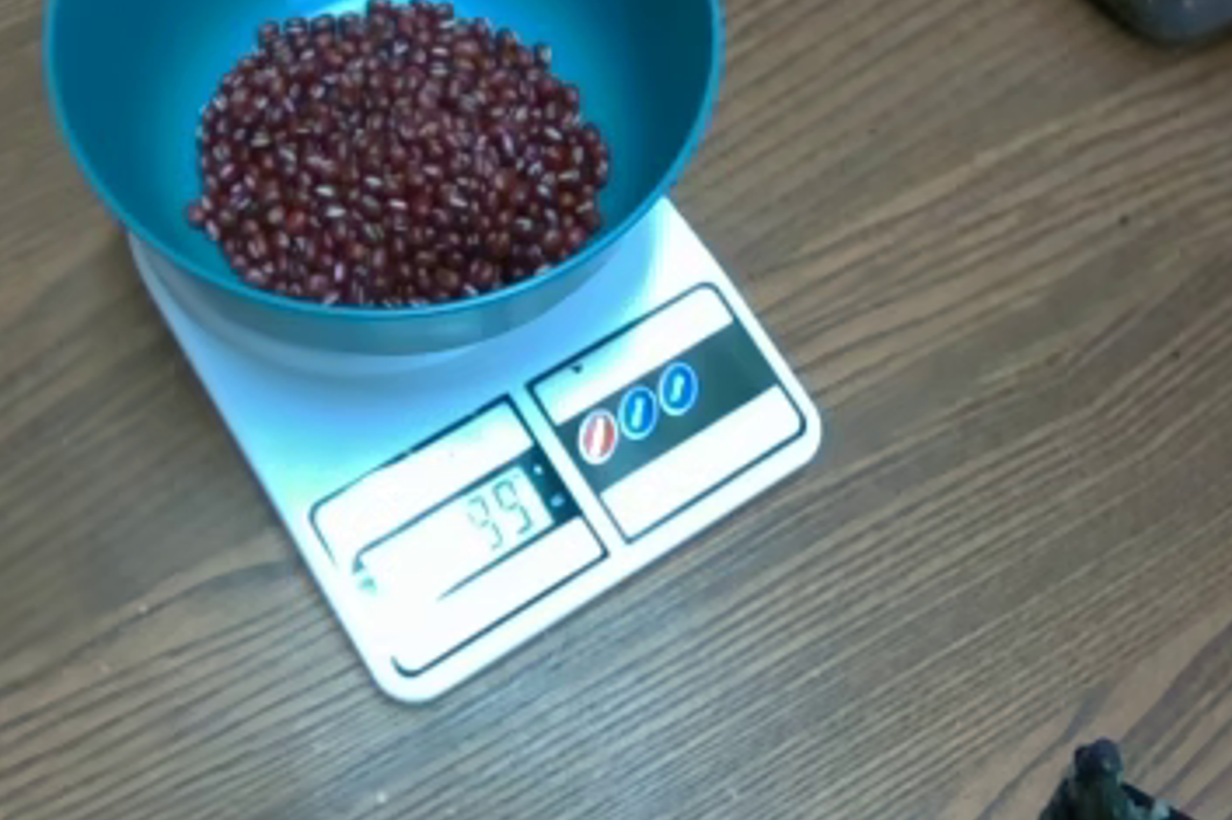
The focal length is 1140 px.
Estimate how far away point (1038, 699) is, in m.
0.330
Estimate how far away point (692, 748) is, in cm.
32.2
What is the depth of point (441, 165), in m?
0.325
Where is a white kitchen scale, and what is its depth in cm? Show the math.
Location: (490, 472)
Endpoints: (263, 481), (693, 234)
Size in the image = √((693 - 263)² + (481 - 234)²) = 496 px
Real size ≈ 15.0 cm
Distance = focal length · real size / size in the image = 1140 · 15.0 / 496 = 34.5 cm
